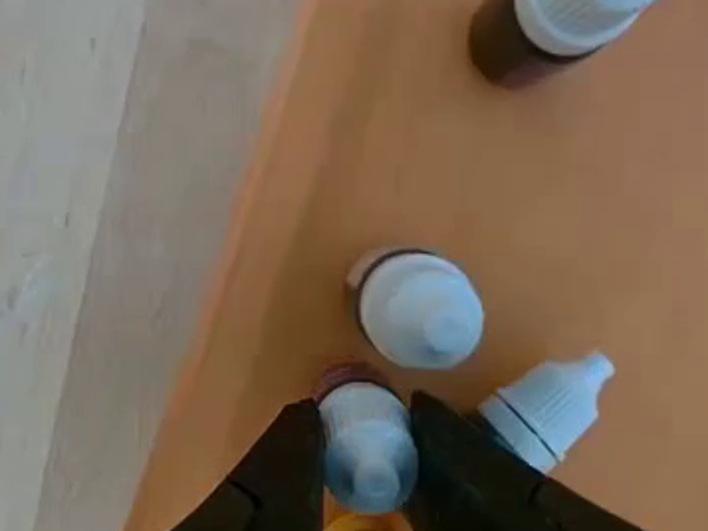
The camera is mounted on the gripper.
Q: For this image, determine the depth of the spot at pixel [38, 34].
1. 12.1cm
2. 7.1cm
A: 1
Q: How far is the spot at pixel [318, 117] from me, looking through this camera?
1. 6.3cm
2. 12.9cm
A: 2
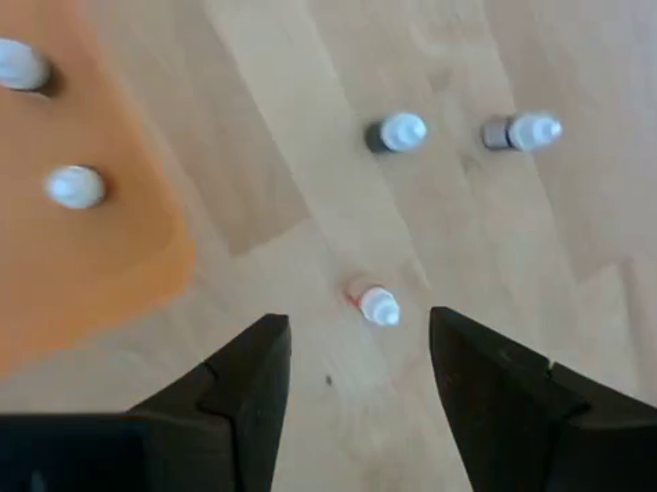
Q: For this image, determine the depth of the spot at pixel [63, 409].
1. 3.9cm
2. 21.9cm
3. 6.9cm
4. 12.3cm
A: 2
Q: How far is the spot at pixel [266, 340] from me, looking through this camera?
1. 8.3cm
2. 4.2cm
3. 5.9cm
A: 1
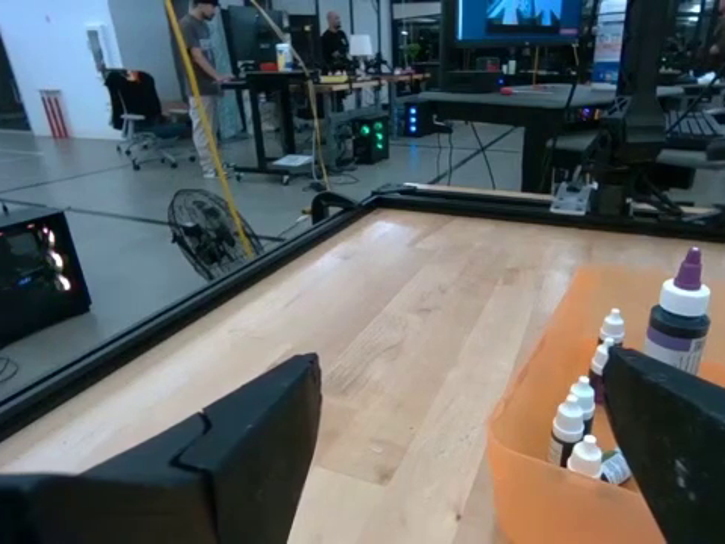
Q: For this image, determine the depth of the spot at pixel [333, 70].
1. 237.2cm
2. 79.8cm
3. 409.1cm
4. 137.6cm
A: 3
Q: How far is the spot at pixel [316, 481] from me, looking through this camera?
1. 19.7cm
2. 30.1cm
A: 2
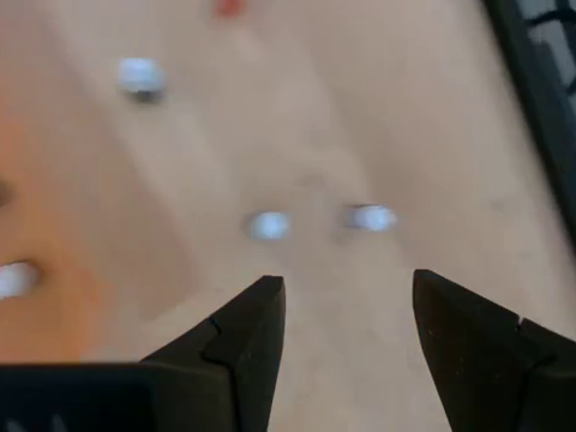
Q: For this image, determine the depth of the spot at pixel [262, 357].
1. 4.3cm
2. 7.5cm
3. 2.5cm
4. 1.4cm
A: 2
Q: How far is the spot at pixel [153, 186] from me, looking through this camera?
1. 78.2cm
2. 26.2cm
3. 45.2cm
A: 2
